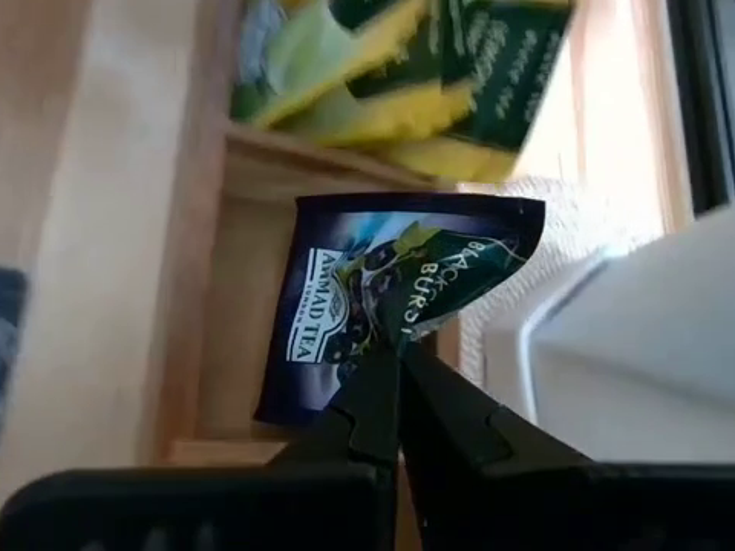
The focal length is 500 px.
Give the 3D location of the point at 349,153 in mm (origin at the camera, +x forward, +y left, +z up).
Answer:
(143, 5, 35)

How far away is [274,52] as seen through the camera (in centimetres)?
14.3

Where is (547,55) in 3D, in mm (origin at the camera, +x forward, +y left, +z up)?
(135, -49, 60)

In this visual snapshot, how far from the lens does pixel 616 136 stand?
27.6 centimetres

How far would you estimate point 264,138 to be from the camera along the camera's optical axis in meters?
0.134

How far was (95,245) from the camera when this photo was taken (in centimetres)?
14.7

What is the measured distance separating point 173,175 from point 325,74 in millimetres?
62

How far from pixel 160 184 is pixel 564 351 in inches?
5.57

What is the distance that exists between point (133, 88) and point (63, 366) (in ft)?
0.301

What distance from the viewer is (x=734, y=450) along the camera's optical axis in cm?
10.4

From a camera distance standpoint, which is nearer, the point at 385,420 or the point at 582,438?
the point at 385,420

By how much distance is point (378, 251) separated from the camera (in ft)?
0.410

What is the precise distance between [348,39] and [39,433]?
0.449 ft

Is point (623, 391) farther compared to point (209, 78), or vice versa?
point (209, 78)

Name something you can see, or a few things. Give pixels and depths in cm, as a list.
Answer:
- white pot [686, 337]: 12.4 cm
- dark blue sachet [385, 283]: 12.1 cm

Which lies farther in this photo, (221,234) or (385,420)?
(221,234)

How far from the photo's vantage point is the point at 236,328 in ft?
0.508

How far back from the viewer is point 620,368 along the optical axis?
0.443ft
